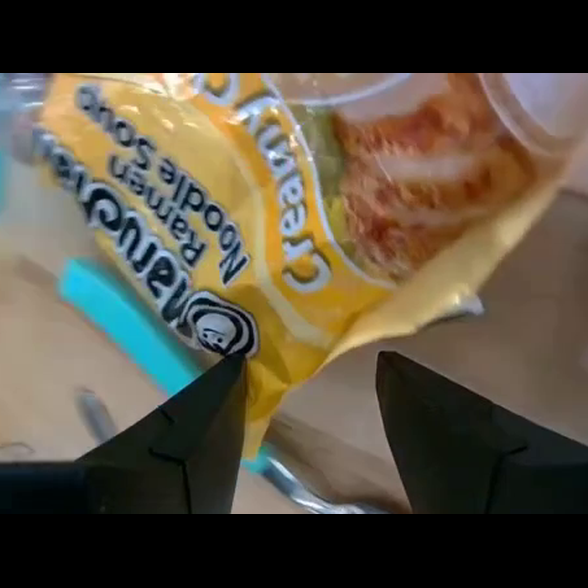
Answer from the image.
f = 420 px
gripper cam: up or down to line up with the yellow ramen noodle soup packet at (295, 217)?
up
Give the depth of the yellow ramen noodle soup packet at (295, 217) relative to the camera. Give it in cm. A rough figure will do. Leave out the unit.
9
